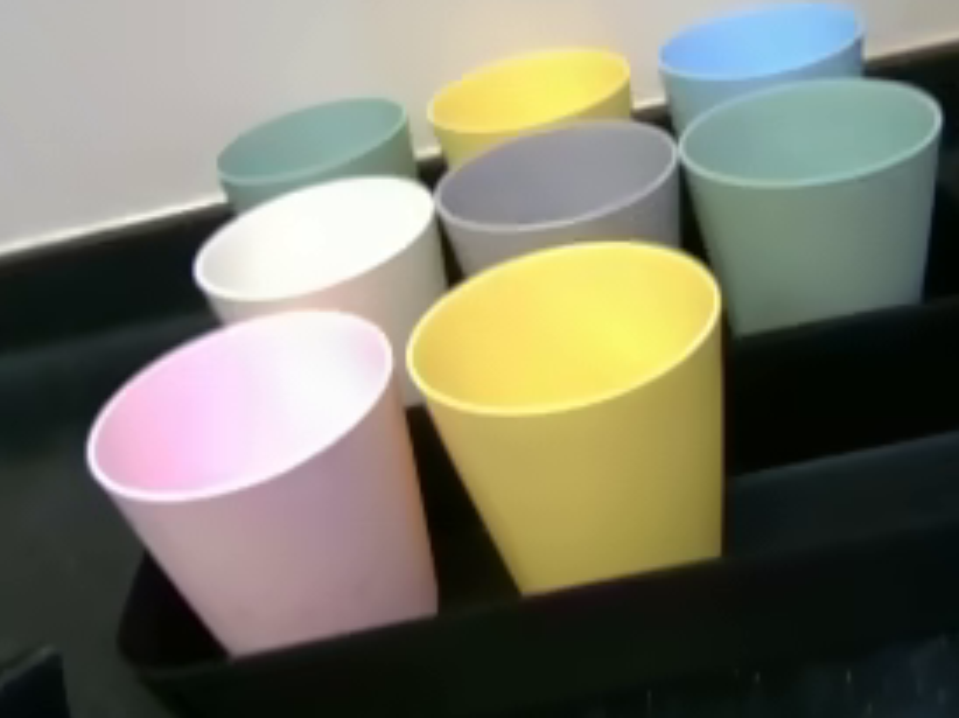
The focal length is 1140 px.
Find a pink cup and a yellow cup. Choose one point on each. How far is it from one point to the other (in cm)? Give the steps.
Pink cup: pixel (250, 439), depth ≈ 30.3 cm
Yellow cup: pixel (561, 355), depth ≈ 30.9 cm
Difference in the image plane ≈ 8.6 cm
Depth difference = 30.9 - 30.3 = 0.6 cm
Straight-line distance = sqrt(difference in the image plane^2 + depth difference^2) = sqrt(8.6^2 + 0.6^2) = 8.6 cm
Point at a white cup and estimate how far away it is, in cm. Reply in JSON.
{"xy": [313, 250], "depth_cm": 36.5}
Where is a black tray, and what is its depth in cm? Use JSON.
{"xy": [890, 450], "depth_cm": 34.1}
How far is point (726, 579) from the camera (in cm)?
26.0
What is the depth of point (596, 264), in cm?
29.8
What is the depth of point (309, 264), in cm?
36.3
